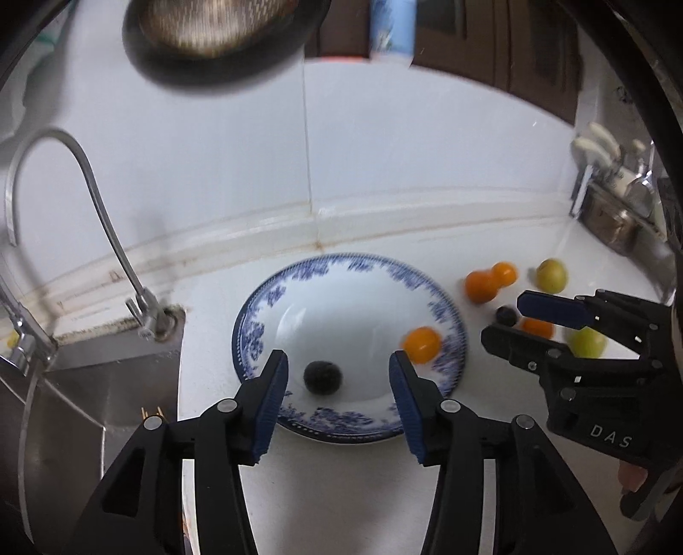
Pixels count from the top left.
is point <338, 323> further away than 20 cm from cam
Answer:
Yes
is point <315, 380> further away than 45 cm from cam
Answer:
No
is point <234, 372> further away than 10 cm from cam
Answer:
Yes
